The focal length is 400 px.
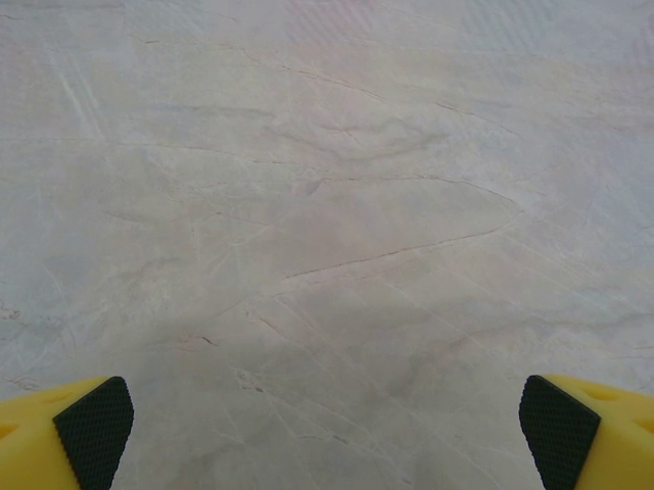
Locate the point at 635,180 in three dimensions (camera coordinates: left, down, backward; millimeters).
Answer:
(-159, -34, -201)

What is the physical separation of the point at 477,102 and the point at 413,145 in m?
0.057

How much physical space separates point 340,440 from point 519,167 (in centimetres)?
16.1

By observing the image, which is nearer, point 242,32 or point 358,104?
point 358,104

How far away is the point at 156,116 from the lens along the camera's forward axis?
8.93 inches

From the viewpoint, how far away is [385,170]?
0.205m

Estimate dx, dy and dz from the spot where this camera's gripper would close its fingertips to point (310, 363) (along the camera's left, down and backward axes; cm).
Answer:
(0.5, 0.8, -5.4)

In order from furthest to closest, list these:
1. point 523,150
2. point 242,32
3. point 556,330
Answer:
point 242,32
point 523,150
point 556,330

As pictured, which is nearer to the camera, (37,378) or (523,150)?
(37,378)

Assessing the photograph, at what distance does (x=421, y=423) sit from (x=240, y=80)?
0.217 m

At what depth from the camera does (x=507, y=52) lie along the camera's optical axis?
27.2 cm

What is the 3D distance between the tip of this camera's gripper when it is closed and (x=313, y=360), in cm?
5.6

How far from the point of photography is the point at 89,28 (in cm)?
28.0

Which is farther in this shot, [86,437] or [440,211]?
[440,211]

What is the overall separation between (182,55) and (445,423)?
263 mm

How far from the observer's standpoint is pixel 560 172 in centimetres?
20.5

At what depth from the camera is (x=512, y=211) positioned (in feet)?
0.626

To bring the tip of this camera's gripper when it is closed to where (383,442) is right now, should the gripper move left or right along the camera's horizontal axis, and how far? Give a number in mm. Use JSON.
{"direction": "right", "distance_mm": 20}

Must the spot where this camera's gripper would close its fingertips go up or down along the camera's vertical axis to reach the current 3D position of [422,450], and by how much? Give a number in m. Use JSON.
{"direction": "down", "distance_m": 0.032}

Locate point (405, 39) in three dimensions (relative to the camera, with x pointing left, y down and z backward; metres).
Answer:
(-0.059, -0.147, -0.282)

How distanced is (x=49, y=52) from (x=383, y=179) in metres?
0.239

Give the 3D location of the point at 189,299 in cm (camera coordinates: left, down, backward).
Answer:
(5.3, 2.1, -16.1)

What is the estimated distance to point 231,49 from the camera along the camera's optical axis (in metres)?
0.270

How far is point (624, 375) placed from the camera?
0.480 ft

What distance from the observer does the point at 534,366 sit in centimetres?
14.8

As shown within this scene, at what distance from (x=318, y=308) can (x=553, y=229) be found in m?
0.117

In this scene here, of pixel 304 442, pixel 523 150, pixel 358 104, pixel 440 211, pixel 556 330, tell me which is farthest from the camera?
pixel 358 104
